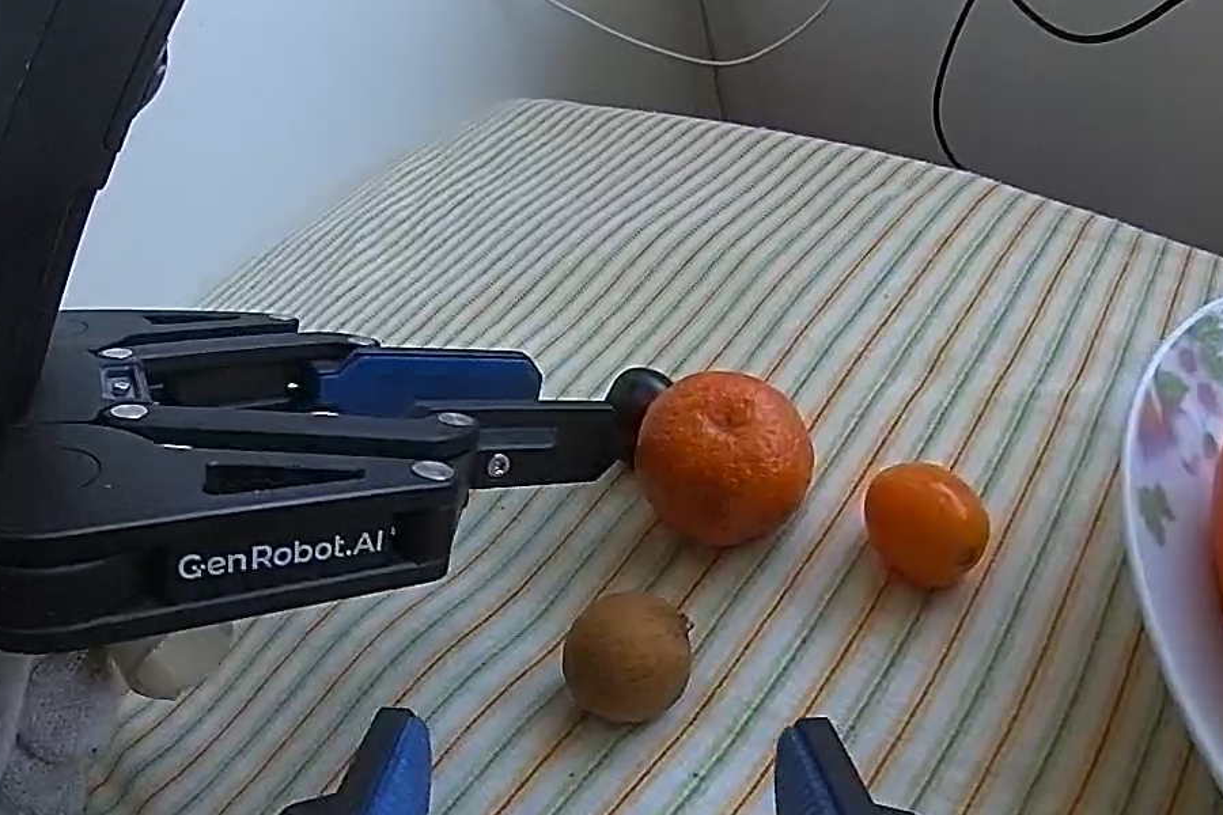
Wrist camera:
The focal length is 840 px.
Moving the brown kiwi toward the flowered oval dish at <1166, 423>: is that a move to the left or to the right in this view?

Right.

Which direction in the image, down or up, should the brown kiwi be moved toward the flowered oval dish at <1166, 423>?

Up.

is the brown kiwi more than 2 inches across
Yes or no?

No.

